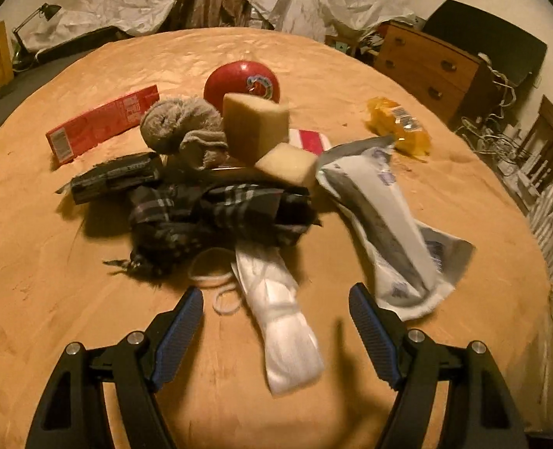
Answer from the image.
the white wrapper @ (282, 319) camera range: 10.7 centimetres
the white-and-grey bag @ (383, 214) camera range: 13.9 centimetres
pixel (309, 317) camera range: 12.4 centimetres
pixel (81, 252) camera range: 11.7 centimetres
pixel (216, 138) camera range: 14.6 centimetres
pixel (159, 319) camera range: 8.2 centimetres
